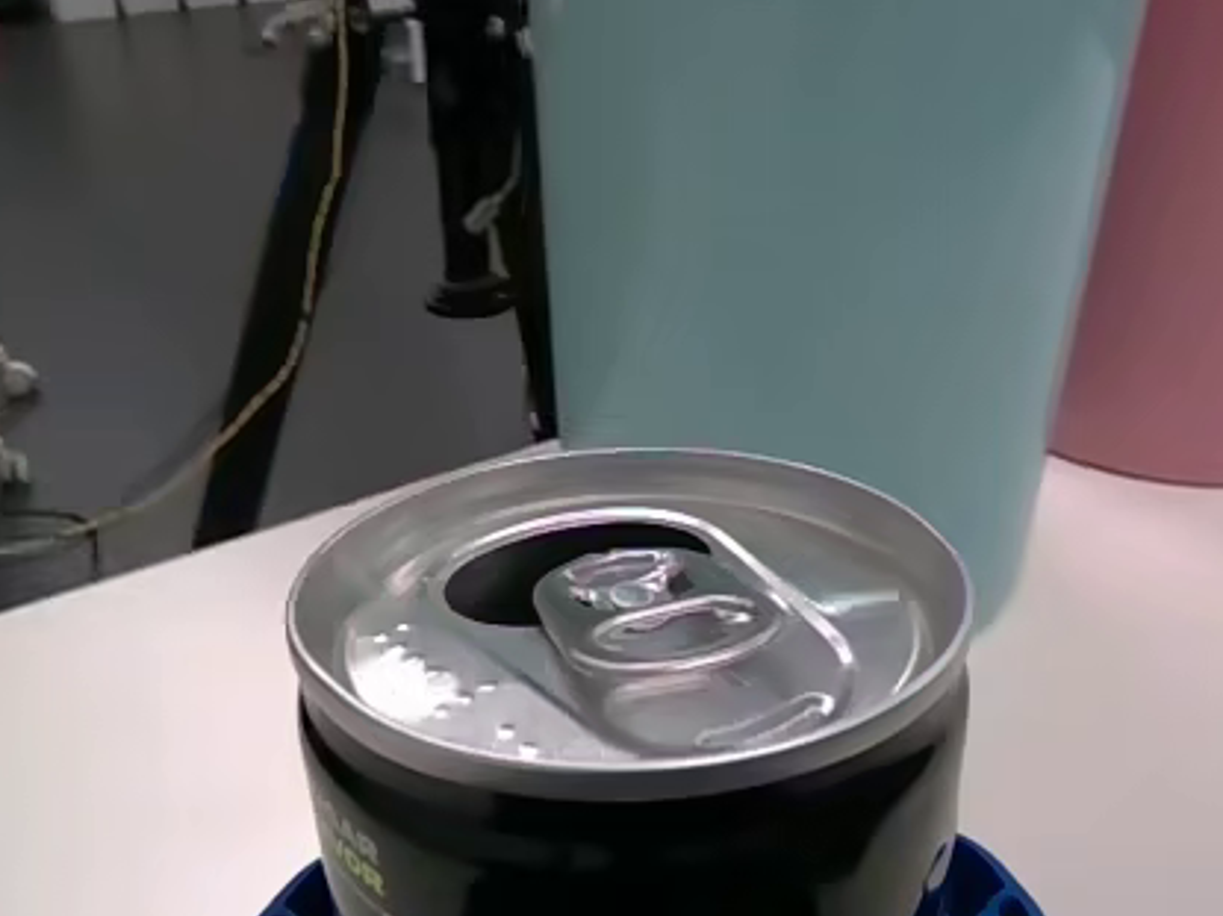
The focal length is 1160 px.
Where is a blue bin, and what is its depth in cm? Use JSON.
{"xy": [841, 116], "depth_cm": 23.8}
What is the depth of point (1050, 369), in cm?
30.4
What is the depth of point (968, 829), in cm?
28.1
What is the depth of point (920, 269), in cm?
25.9
